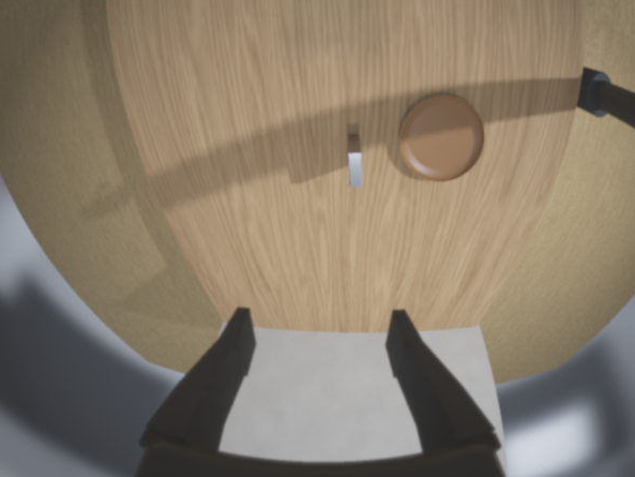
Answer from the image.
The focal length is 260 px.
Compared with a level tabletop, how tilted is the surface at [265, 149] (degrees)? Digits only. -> 0
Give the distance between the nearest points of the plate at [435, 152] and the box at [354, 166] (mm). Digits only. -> 59
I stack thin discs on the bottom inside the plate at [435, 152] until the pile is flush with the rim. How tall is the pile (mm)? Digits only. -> 13
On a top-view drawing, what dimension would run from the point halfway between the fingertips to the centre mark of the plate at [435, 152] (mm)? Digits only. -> 155
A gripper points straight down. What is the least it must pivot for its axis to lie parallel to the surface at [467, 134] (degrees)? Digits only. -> 89
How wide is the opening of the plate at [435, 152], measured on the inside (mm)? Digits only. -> 137
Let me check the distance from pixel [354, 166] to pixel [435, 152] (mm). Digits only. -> 151
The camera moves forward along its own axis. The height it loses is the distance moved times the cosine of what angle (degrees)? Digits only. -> 41
